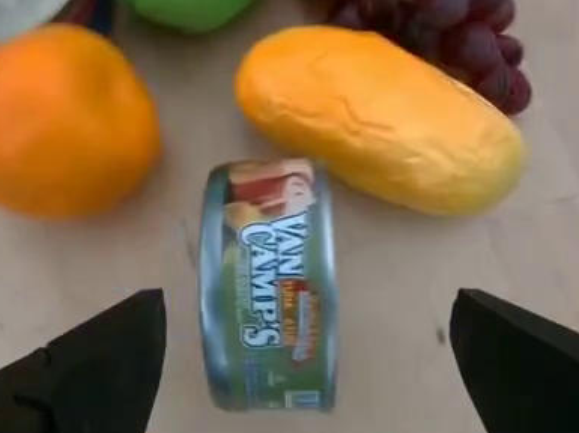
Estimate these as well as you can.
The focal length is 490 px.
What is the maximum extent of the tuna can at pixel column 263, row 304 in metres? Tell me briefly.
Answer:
0.072 metres or so.
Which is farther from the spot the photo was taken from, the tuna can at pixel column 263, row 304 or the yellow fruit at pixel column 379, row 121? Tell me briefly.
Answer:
The yellow fruit is further.
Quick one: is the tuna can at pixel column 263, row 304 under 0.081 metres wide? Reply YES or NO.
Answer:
YES
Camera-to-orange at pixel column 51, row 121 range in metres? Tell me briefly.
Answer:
0.161 metres.
